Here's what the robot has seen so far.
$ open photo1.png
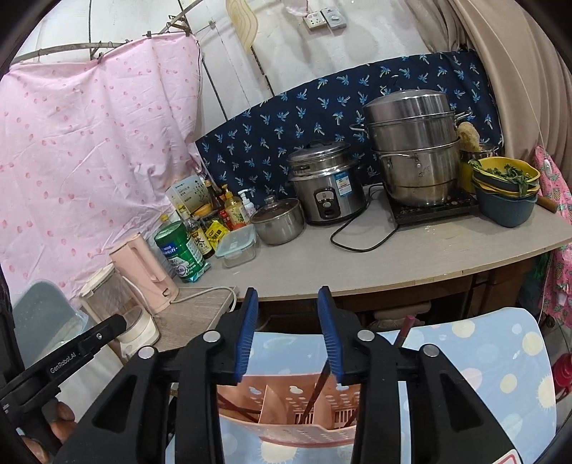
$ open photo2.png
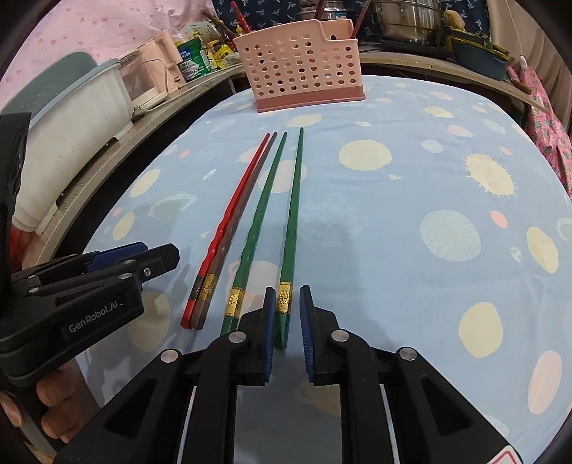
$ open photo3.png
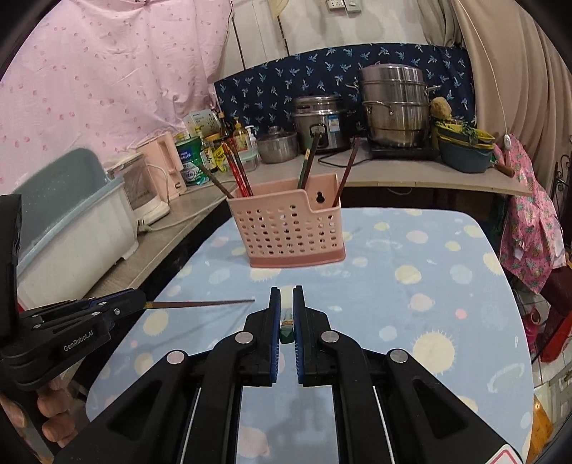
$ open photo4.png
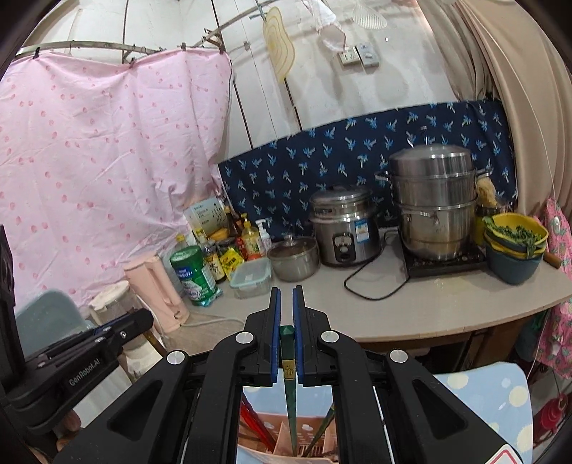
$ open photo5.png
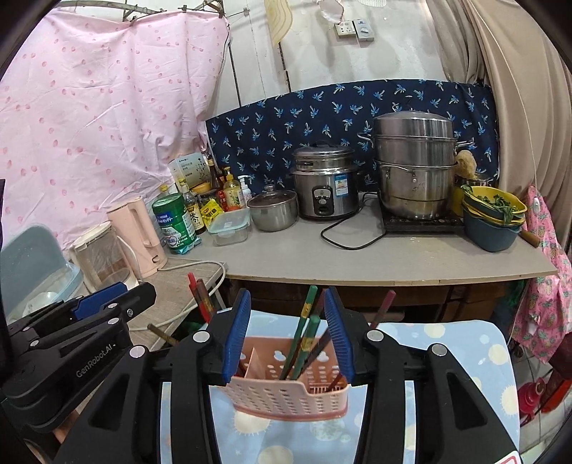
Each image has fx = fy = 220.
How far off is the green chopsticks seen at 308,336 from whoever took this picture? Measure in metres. Maybe 0.160 metres.
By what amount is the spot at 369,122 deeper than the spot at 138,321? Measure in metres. About 0.386 metres further away.
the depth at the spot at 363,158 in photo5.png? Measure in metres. Roughly 0.906 metres.
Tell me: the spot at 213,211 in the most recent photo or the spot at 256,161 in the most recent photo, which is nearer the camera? The spot at 213,211 in the most recent photo, I think.
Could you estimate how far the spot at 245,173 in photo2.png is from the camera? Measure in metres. Roughly 0.218 metres from the viewpoint.
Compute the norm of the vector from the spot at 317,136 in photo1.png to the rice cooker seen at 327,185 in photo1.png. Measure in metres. 0.326 metres
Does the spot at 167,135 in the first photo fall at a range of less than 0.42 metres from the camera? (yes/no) no
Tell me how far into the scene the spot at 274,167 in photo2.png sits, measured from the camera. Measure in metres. Roughly 0.213 metres.
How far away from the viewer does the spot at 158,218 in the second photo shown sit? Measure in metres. Its depth is about 0.220 metres.
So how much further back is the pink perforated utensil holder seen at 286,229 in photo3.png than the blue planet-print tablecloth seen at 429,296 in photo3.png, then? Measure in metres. Depth difference is 0.091 metres.
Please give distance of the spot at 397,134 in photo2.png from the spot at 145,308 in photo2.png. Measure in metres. The distance is about 0.306 metres.
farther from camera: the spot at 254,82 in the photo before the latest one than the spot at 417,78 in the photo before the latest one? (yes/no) yes
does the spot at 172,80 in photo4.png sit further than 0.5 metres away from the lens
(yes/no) yes
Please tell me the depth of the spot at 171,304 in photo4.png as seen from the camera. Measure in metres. The camera is 0.583 metres from the spot at 171,304 in photo4.png.
